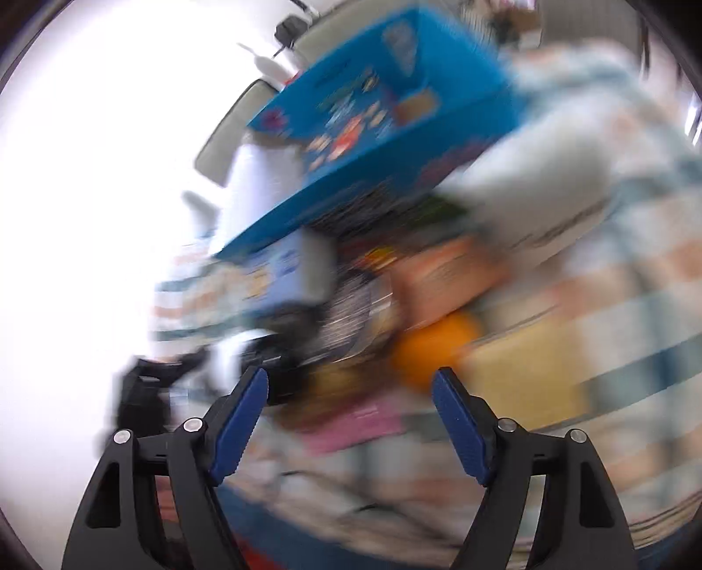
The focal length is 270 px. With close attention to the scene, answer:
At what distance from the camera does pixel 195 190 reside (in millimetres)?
840

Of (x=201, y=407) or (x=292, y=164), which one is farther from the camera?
(x=201, y=407)

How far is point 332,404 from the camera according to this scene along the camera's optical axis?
0.715 ft

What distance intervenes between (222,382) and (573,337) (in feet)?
0.85

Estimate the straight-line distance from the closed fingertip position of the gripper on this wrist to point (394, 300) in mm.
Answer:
54

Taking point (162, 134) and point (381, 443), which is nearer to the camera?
point (381, 443)

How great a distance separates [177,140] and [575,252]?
121.4 centimetres

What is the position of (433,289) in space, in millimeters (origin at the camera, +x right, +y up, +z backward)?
(50, 5, -157)

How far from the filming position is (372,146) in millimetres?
139

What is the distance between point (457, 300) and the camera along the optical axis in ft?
0.52

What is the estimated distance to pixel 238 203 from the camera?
1.057 feet

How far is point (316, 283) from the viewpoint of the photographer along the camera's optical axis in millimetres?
213

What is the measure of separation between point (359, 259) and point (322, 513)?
280mm

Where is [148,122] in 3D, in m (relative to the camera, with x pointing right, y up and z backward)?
(-0.791, 0.686, -0.669)

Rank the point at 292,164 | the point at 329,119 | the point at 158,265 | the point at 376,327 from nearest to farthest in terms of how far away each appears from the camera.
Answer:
the point at 376,327 < the point at 329,119 < the point at 292,164 < the point at 158,265

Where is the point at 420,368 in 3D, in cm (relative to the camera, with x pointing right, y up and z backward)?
(4.4, -4.4, -15.8)

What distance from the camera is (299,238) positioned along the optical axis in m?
0.21

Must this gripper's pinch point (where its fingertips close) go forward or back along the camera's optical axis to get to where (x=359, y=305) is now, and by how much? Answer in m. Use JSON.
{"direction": "forward", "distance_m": 0.039}

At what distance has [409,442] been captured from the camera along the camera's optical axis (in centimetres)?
19.8

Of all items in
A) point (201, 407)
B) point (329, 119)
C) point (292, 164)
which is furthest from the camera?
point (201, 407)

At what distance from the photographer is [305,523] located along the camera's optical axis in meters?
0.25

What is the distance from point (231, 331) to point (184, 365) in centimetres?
22.7

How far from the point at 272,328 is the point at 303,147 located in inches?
12.16

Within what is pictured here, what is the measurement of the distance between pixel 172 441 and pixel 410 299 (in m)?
0.14

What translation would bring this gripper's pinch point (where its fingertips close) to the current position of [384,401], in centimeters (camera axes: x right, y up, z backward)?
(2.8, -5.3, -8.8)

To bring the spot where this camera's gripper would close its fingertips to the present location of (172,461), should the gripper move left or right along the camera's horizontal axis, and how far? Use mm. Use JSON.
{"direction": "left", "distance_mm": 51}
